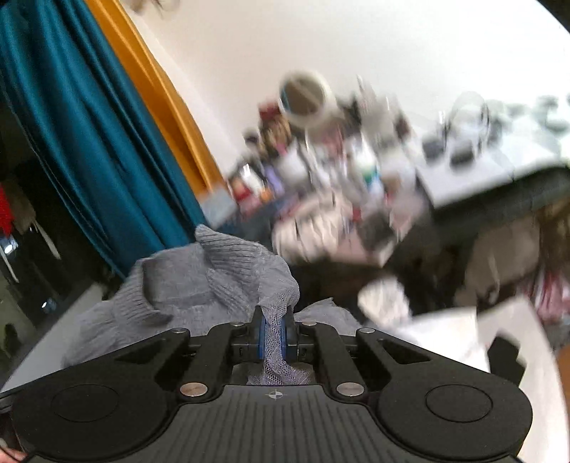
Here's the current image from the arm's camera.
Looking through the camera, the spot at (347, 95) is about 1037 millimeters away.
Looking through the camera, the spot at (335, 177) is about 863 millimeters away.
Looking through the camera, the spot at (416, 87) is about 872 millimeters away.
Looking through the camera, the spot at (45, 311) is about 1495 millimeters away.
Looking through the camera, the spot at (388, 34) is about 791 millimeters away.
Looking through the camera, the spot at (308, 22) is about 901 millimeters away.
